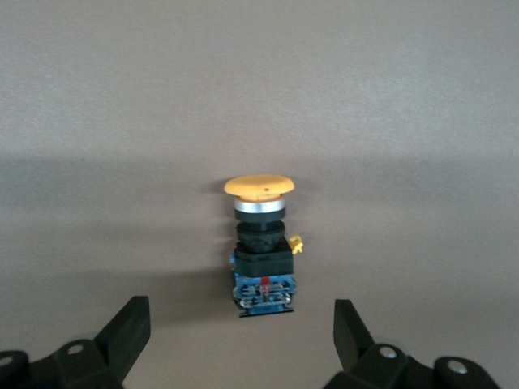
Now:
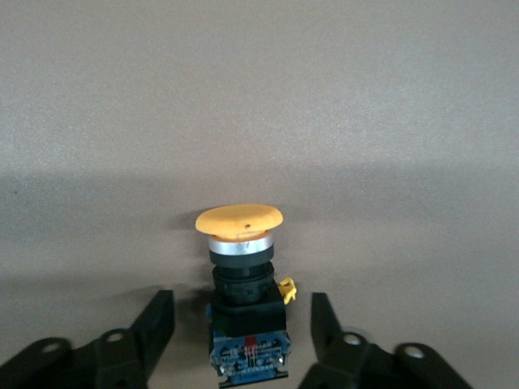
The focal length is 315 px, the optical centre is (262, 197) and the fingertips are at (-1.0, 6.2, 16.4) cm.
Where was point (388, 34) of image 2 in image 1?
[388, 34]
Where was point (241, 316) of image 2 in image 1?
[258, 262]
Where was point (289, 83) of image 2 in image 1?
[303, 75]
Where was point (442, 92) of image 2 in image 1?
[434, 85]
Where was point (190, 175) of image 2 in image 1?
[219, 150]
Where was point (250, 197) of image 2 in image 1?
[268, 169]
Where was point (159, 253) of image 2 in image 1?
[193, 211]
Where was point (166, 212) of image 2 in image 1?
[200, 179]
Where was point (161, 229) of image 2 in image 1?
[196, 192]
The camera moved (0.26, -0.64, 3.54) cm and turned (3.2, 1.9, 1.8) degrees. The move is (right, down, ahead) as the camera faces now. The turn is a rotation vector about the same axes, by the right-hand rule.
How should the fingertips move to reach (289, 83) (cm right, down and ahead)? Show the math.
Match in image 1: (303, 75)
Lens distortion: small
With the camera's turn undone = (303, 75) rotated by (-3.2, -1.9, -1.8) degrees = (288, 94)
Parallax in y = 94 - 83 = 11 px
Pixels from centre = 94 - 197 = -103 px
Depth = (focal length * move down - pixels from centre * move ahead) / parallax = (315 * (-0.64) - (-103) * 3.54) / 11 = (-201.6 - (-364.62)) / 11 = 163.02 / 11 = 14.8 cm
Right of the camera = (x - centre x) * depth / focal length = (289 - 262) * 14.8 / 315 = 1.3 cm
Down from the camera = (y - centre y) * depth / focal length = (83 - 197) * 14.8 / 315 = -5.4 cm
From the fingertips = (right, down, depth) - fingertips = (1.3, -5.4, 14.8) - (-1.0, 6.2, 16.4) = (2.3, -11.6, -1.6) cm
Between the fingers? no
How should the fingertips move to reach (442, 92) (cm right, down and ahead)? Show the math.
Match in image 1: (434, 85)
Lens distortion: small
With the camera's turn undone = (434, 85) rotated by (-3.2, -1.9, -1.8) degrees = (415, 101)
Parallax in x = 415 - 442 = -27 px
Pixels from centre = 415 - 262 = 153 px
Depth = (focal length * move right - pixels from centre * move ahead) / parallax = (315 * 0.26 - 153 * 3.54) / (-27) = (81.9 - 541.62) / (-27) = -459.72 / (-27) = 17.0 cm
Right of the camera = (x - centre x) * depth / focal length = (442 - 262) * 17.0 / 315 = 9.7 cm
Down from the camera = (y - centre y) * depth / focal length = (92 - 197) * 17.0 / 315 = -5.7 cm
From the fingertips = (right, down, depth) - fingertips = (9.7, -5.7, 17.0) - (-1.0, 6.2, 16.4) = (10.7, -11.9, 0.6) cm
Between the fingers? no
